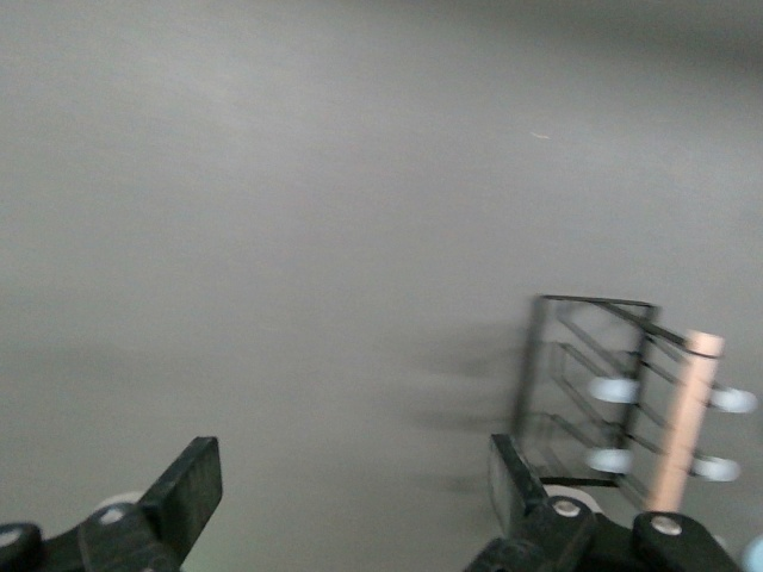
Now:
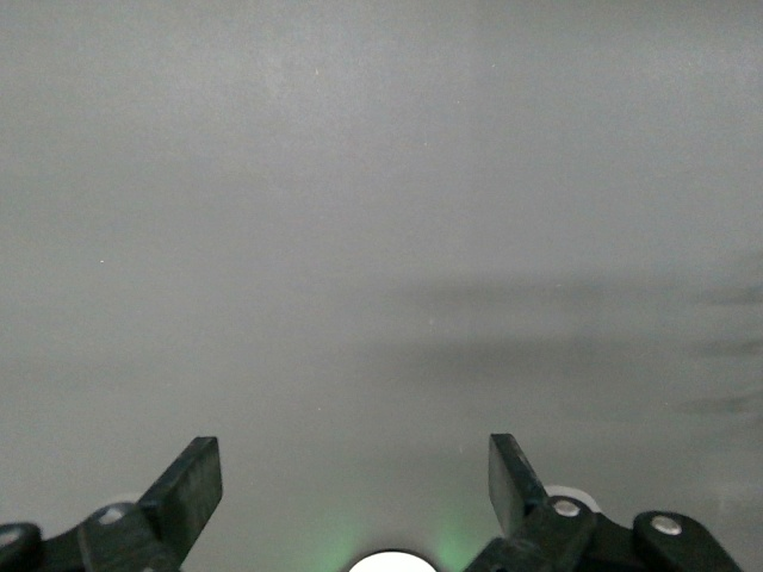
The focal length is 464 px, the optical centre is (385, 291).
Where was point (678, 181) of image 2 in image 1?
[398, 236]
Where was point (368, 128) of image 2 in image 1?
[70, 128]
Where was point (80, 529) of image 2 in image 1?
on the gripper
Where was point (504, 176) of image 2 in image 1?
[214, 203]
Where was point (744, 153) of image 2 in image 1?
[464, 217]
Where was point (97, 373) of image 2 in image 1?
out of view
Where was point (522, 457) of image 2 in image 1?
on the gripper
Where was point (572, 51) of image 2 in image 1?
[290, 85]
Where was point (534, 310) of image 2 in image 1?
[243, 350]
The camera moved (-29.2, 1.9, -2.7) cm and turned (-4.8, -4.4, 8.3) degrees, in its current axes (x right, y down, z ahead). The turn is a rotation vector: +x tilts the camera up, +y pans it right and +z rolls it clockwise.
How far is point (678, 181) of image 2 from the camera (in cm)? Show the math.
Same point in image 1: (398, 236)
Lens distortion: small
Corrected for the turn = (398, 236) rotated by (4.8, 4.4, -8.3) degrees = (423, 192)
Disparity in x = 423 - 678 = -255 px
Pixels from centre = 423 - 385 = 38 px
Depth = (focal length * move right - pixels from centre * move ahead) / disparity = (464 * (-29.2) - 38 * (-2.7)) / (-255) = (-13548.8 - (-102.6)) / (-255) = -13446.2 / (-255) = 52.7 cm
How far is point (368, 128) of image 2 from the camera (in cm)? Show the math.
Same point in image 1: (70, 128)
Lens distortion: small
Corrected for the turn = (70, 128) rotated by (4.8, 4.4, -8.3) degrees = (89, 137)
Disparity in x = 89 - 368 = -279 px
Pixels from centre = 89 - 385 = -296 px
Depth = (focal length * move right - pixels from centre * move ahead) / disparity = (464 * (-29.2) - (-296) * (-2.7)) / (-279) = (-13548.8 - 799.2) / (-279) = -14348 / (-279) = 51.4 cm
